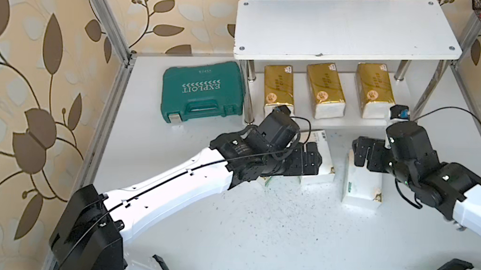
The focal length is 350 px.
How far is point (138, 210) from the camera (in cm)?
44.9
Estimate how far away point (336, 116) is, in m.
0.974
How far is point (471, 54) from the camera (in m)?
1.201
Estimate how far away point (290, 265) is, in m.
0.802
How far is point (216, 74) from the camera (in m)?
1.116
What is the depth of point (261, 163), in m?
0.575
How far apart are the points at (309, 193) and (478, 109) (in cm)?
66.3
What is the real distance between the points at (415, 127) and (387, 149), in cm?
12.6
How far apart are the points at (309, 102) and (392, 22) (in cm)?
33.0
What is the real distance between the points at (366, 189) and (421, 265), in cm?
20.4
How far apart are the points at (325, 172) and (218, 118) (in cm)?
36.5
